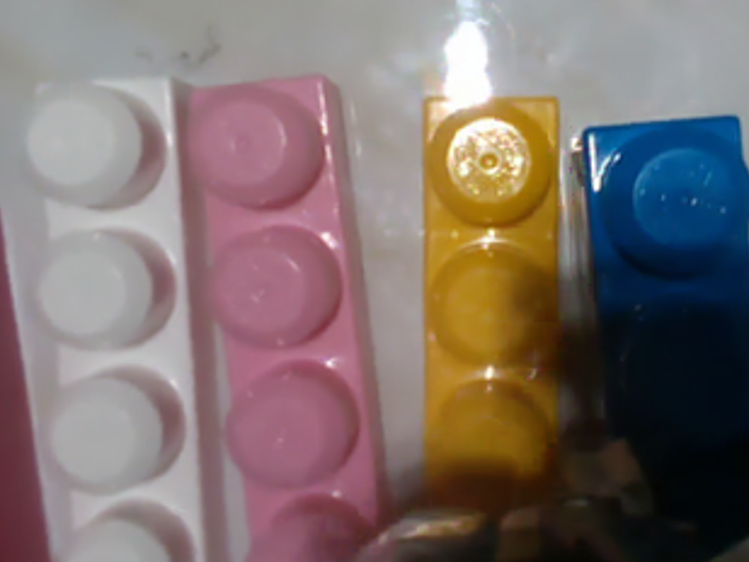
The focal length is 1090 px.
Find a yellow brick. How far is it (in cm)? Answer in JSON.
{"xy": [490, 144], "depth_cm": 23.5}
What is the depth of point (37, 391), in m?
0.271
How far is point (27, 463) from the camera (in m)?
0.267
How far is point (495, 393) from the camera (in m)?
0.243
